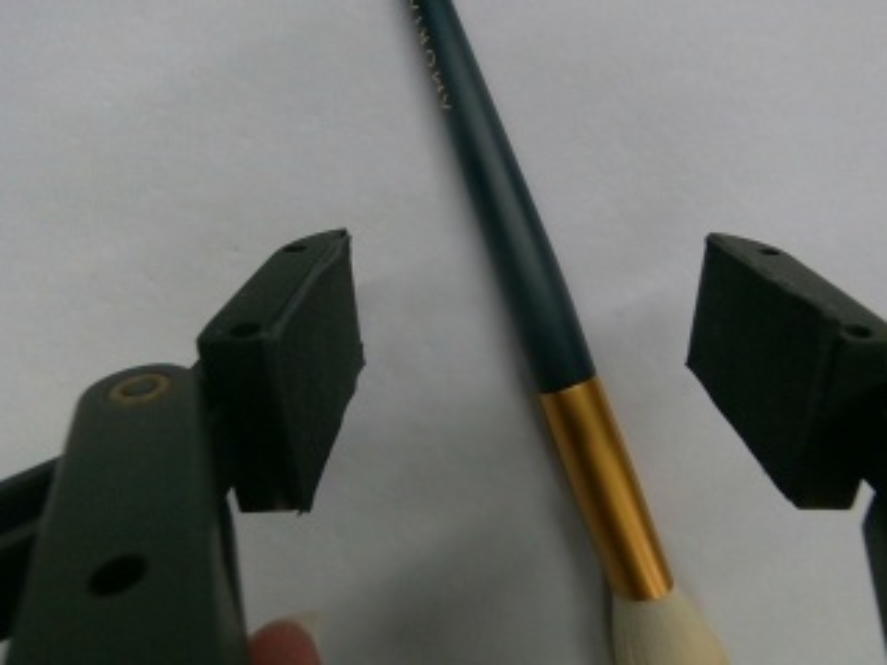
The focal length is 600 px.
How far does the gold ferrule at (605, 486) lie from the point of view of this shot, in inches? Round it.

about 5in

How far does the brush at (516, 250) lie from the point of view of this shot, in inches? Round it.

about 5in

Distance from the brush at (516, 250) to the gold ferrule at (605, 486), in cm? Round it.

about 5cm

